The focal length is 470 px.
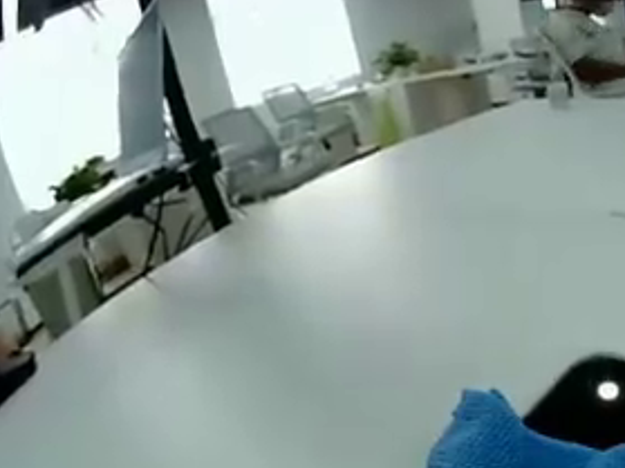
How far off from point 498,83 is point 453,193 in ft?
14.298

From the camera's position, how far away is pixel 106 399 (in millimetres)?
312

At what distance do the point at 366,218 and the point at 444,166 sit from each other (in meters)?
0.163

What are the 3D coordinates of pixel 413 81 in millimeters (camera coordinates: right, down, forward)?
(709, -1214, 3520)

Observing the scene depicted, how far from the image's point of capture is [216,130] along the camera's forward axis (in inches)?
116.79

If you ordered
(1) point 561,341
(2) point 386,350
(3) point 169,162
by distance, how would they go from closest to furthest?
(1) point 561,341
(2) point 386,350
(3) point 169,162

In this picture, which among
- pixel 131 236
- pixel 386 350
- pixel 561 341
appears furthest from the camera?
pixel 131 236

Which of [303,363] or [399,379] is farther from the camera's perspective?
[303,363]

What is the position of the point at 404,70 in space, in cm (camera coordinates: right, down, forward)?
(68.7, -141.0, 380.6)

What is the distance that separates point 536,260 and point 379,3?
5711 millimetres

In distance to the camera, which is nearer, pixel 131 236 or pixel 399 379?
pixel 399 379

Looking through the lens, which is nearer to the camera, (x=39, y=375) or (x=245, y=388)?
(x=245, y=388)

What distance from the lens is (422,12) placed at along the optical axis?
5.452 meters

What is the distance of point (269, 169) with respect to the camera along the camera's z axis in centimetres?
307.5

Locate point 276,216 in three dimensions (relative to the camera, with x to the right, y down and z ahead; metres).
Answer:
(-0.045, -0.023, 0.590)

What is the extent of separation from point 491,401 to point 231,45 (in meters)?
4.940

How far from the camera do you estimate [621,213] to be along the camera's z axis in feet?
0.977

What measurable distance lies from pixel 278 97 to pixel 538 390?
3975 millimetres

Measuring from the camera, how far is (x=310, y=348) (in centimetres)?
26.9

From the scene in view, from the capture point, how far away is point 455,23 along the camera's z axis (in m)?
5.680

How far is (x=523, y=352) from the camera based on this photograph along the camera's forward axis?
0.196 meters

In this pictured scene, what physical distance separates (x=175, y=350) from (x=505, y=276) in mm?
238

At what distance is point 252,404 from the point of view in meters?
0.237
